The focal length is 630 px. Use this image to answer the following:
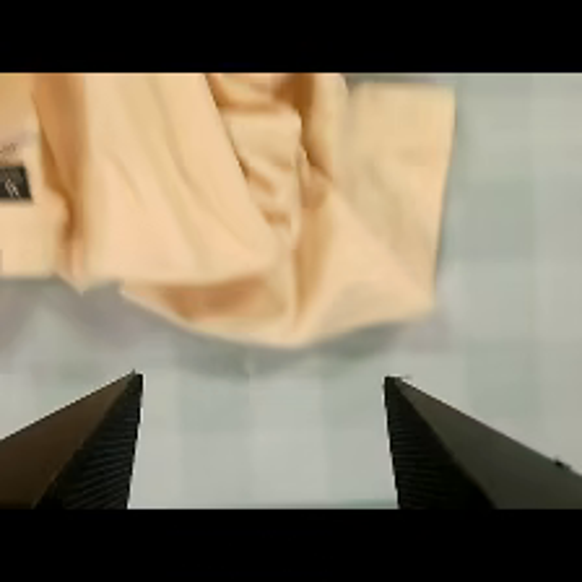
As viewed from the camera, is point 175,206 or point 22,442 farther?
point 175,206

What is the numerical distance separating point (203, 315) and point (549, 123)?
0.667ft

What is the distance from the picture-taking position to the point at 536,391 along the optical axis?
13.33 inches

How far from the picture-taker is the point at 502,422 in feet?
1.114

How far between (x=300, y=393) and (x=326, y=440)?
1.17 inches

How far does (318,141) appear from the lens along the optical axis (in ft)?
0.995

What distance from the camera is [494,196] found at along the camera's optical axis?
328 mm

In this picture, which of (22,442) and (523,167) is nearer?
(22,442)

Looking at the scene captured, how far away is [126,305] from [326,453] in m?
0.135

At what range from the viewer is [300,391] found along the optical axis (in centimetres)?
34.0

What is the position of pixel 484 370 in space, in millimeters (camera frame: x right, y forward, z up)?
(115, 338, -38)

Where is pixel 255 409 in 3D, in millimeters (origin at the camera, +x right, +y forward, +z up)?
(-8, 341, -59)

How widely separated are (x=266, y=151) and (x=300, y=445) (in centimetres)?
15.8

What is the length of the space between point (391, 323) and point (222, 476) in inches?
4.93

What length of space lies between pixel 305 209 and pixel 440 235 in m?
0.076

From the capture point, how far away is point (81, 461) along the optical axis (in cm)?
9.0

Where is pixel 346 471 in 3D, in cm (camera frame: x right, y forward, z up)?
(4.2, 34.3, -9.4)

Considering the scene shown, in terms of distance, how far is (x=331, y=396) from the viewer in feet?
1.115

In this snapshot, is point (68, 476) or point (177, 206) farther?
point (177, 206)

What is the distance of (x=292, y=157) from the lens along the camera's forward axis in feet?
0.983

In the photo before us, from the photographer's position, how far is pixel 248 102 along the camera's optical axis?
1.002 feet
